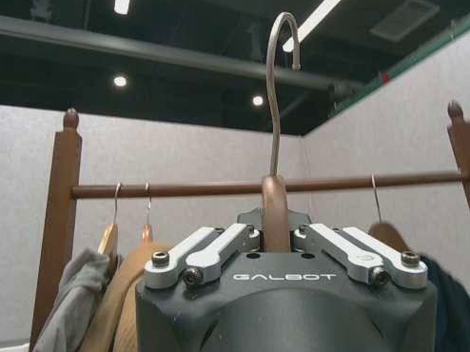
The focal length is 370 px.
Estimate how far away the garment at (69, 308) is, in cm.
44.6
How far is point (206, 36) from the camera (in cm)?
487.0
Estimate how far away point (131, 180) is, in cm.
216.7
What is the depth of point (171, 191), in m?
0.63
